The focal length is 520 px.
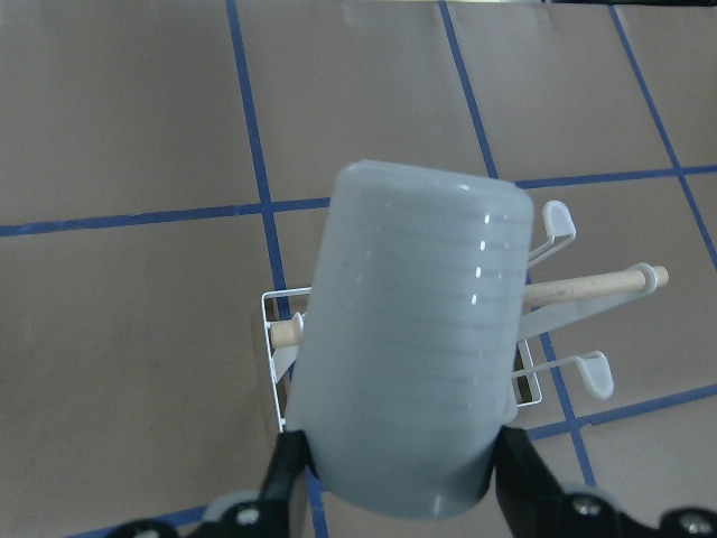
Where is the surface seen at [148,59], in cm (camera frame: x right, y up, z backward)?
(-20.4, 20.1, -49.9)

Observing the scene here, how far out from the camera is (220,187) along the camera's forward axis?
472 millimetres

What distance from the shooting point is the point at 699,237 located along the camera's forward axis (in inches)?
22.87

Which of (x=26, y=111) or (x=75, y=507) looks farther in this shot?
(x=26, y=111)

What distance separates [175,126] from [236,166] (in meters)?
0.068

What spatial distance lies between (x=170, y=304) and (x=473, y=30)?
1.493 feet

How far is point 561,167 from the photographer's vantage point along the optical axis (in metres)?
0.569

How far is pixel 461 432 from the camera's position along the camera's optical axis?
136 millimetres

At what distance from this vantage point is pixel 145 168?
0.463 meters

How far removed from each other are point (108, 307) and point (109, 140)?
0.505 ft

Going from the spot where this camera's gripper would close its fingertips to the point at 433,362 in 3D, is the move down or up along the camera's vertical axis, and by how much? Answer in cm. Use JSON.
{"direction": "up", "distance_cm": 3.4}

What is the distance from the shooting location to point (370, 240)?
131 millimetres

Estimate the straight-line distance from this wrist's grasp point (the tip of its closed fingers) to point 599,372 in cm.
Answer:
20.6

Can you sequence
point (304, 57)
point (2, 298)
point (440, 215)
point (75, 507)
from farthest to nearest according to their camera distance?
point (304, 57), point (2, 298), point (75, 507), point (440, 215)

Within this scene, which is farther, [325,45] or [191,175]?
[325,45]

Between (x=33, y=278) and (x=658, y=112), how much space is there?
0.687m

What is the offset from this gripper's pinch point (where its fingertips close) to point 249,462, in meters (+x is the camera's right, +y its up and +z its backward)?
(-0.098, -0.092, -0.244)

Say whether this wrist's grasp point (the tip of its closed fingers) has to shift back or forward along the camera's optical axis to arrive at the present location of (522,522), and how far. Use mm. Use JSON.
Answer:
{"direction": "back", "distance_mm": 33}

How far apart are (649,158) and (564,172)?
12.0 cm

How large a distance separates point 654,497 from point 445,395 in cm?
45.0

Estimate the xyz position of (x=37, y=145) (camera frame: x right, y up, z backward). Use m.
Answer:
(-0.279, 0.107, -0.448)

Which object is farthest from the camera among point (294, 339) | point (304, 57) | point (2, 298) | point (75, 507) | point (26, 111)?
point (304, 57)

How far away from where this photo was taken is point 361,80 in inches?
21.54

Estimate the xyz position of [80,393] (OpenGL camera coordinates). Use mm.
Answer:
(-212, -94, -393)

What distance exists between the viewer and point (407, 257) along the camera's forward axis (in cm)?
12.8

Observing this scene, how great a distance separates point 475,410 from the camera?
0.448 feet

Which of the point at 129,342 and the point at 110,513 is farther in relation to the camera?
the point at 129,342
